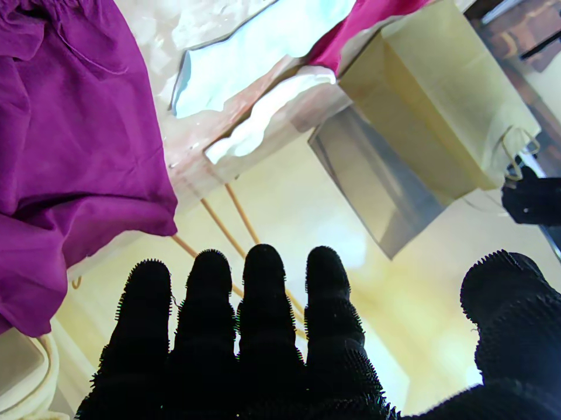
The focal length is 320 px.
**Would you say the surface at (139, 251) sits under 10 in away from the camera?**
nope

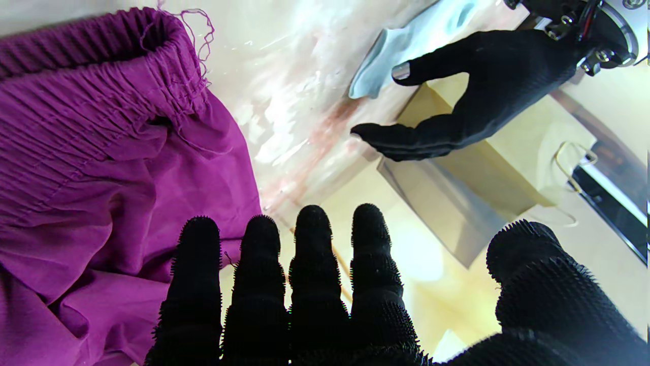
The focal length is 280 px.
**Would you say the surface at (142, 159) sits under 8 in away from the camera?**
yep

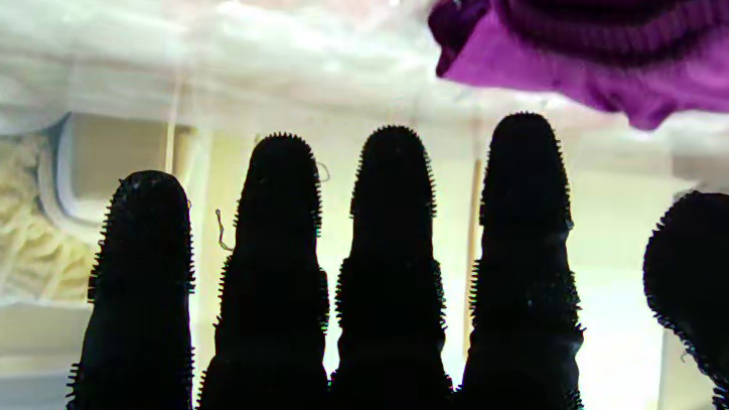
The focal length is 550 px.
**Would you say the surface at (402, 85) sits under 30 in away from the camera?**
yep

